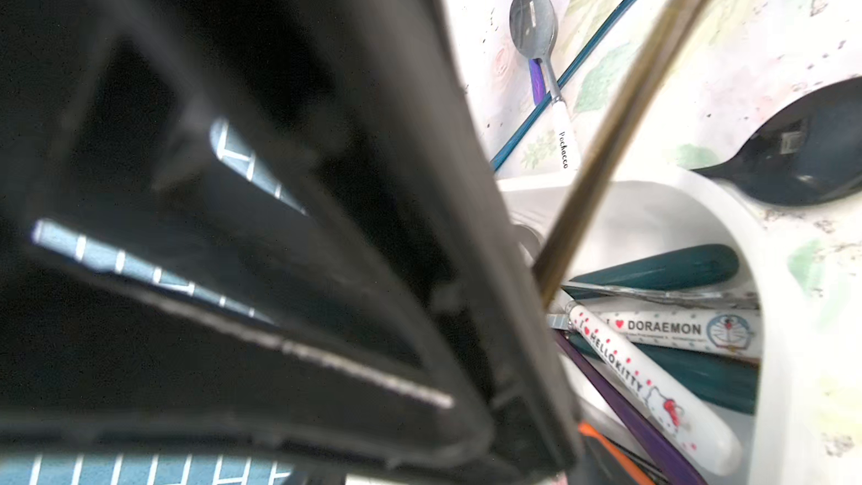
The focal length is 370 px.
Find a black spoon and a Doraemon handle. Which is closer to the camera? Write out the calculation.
Black spoon: pixel (832, 139), depth ≈ 12.4 cm
Doraemon handle: pixel (677, 328), depth ≈ 14.5 cm
Comparison: 12.4 < 14.5
Closer: black spoon
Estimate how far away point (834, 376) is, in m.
0.120
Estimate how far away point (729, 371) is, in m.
0.128
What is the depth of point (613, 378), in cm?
16.3
